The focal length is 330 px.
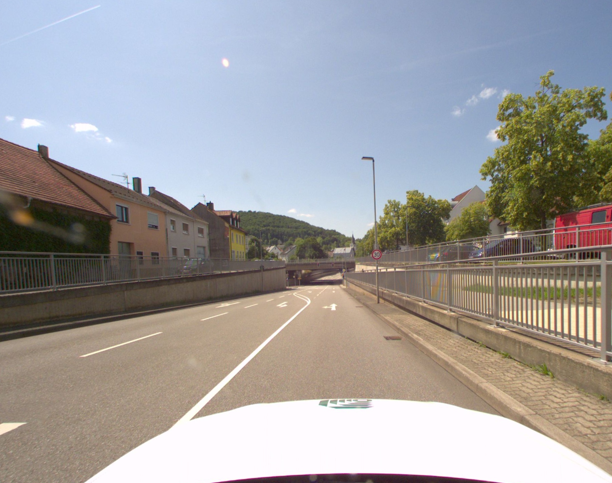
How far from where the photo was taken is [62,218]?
21.6 meters

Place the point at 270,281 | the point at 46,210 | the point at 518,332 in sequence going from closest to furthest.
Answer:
the point at 518,332 → the point at 46,210 → the point at 270,281

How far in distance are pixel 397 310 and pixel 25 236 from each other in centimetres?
1951

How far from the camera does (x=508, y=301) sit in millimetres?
5212

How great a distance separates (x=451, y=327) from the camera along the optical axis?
736 cm

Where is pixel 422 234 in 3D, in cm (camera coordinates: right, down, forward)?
(1157, -66, 3109)

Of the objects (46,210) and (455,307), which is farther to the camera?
(46,210)

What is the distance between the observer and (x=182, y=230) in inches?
1569

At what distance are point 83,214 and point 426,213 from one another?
27.5 m

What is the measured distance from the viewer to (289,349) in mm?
7184

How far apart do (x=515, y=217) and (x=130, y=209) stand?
2890cm

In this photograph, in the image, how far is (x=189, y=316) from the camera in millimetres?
15149

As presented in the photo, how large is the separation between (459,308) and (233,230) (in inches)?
2242

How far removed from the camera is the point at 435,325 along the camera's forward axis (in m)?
8.69

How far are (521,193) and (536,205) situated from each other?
261 centimetres

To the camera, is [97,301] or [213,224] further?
[213,224]

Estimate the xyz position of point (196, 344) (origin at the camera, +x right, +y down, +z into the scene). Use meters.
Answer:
(-2.61, 2.48, 8.07)

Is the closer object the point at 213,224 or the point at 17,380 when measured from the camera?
the point at 17,380

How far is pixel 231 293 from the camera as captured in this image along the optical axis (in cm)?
3167

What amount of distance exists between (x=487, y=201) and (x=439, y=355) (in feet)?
54.9

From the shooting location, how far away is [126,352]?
733 cm

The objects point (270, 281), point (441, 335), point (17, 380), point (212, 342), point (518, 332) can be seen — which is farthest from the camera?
point (270, 281)

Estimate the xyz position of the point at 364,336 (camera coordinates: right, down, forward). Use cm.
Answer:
(158, 250, 835)
